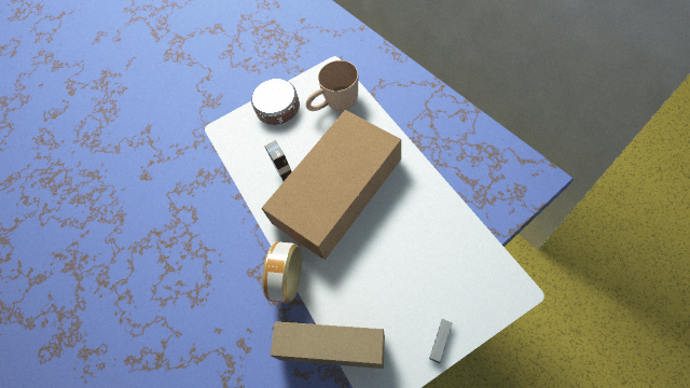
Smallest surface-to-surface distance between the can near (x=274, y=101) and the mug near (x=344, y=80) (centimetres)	2.6
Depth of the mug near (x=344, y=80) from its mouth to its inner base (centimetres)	6.0
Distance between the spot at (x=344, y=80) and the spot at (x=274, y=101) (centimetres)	13.7
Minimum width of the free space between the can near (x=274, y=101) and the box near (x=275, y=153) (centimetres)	8.6
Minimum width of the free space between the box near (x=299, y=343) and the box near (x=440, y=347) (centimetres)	6.1
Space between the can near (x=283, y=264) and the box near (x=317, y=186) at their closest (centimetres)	1.2
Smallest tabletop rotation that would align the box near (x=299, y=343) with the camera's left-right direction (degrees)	5
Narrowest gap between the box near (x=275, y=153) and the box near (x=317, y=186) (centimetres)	2.1
